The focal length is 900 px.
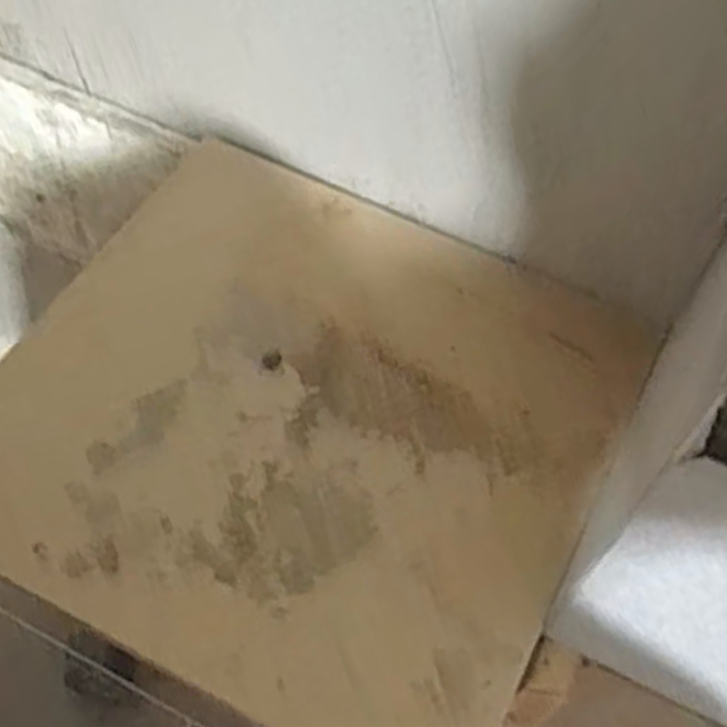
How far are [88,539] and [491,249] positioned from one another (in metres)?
0.279

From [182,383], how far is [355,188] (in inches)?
6.84

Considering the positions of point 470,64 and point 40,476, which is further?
point 470,64

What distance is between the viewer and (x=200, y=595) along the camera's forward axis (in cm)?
38.6

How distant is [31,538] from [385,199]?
0.285 meters

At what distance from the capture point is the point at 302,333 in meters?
0.484

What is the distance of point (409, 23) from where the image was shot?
466 millimetres

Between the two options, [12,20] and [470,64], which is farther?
[12,20]

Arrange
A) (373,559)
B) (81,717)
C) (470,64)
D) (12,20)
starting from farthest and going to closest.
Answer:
1. (81,717)
2. (12,20)
3. (470,64)
4. (373,559)

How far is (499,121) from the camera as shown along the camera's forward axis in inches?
18.94

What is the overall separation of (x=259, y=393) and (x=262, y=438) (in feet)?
0.092

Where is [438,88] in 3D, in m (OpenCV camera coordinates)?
(0.036, -0.138, 0.484)

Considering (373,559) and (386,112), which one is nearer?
(373,559)

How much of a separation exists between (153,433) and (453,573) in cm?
15.9

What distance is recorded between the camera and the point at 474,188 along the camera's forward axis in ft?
1.688

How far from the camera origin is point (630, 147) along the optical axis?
0.458 meters

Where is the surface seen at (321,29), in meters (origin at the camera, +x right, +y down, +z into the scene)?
(-0.024, -0.174, 0.498)

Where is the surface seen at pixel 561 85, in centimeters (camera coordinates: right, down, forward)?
(9.2, -12.9, 45.2)

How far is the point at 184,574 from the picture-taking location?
39.3 cm

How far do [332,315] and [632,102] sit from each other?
0.582 feet

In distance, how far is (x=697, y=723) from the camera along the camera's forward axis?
39.5 centimetres

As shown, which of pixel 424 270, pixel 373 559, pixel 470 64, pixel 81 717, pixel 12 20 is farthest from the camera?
pixel 81 717

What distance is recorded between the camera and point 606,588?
0.352 metres
